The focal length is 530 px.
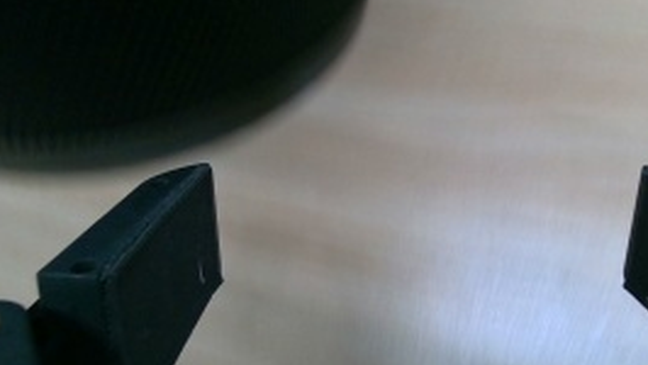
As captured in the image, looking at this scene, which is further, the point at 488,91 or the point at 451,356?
the point at 488,91

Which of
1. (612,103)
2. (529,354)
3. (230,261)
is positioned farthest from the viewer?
(612,103)

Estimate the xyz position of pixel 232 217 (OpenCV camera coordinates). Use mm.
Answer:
(-26, 10, 157)

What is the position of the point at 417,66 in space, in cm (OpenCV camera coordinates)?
(3.4, -4.2, 18.7)

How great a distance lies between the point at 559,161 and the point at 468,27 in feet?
0.223

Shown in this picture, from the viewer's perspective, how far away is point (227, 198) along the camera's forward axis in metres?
0.161

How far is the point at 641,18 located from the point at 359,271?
0.154 m

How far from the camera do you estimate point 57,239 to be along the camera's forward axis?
0.159 metres

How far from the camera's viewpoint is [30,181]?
0.170 metres

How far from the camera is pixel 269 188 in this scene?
0.530ft

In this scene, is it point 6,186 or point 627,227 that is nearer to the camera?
point 627,227

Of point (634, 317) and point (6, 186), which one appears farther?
point (6, 186)

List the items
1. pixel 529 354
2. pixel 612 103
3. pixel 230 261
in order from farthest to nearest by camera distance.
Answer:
1. pixel 612 103
2. pixel 230 261
3. pixel 529 354

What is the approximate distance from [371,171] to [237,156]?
0.042 metres

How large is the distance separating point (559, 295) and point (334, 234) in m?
0.062

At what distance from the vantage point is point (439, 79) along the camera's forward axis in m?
0.183

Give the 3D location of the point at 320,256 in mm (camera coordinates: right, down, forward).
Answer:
(-1, 20, 147)

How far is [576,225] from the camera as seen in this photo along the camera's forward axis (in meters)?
0.146

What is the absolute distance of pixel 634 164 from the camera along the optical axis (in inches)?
6.13

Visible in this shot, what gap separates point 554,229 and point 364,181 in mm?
57

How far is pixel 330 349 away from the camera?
0.436 feet

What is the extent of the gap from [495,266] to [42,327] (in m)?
0.109

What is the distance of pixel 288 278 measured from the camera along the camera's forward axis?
14.5 centimetres
